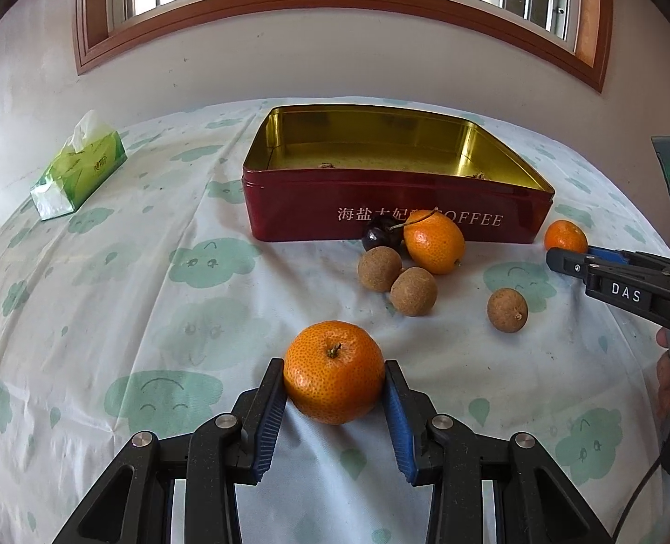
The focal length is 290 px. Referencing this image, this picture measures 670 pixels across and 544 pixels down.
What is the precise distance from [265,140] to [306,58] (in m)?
0.469

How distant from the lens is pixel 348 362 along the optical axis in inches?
3.79

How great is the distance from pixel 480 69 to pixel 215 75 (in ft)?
2.129

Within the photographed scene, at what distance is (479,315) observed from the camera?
15.1 centimetres

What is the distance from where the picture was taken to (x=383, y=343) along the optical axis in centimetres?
13.8

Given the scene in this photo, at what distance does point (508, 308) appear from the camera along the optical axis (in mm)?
133

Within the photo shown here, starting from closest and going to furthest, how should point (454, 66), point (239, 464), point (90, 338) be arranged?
point (239, 464)
point (90, 338)
point (454, 66)

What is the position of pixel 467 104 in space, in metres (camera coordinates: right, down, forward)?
(0.338, -0.440, 0.591)

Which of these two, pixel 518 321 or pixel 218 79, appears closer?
pixel 518 321

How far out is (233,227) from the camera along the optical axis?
0.655 ft

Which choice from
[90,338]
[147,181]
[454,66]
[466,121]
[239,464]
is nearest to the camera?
[239,464]

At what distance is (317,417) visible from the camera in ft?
0.311

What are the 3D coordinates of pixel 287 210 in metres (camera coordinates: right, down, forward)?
(-0.029, -0.038, 0.174)

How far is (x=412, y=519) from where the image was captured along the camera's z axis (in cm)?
7.8

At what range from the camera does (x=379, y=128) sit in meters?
0.301

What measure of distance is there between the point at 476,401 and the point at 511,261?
0.120 metres

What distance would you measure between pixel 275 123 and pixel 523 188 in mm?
250

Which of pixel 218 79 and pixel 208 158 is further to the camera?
pixel 218 79

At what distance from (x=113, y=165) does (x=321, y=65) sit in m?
0.495

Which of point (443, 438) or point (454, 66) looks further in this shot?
point (454, 66)

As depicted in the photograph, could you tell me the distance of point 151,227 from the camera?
20.2cm

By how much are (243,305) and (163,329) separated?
5.0cm

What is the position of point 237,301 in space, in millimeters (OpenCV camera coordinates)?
(-55, 16, 153)
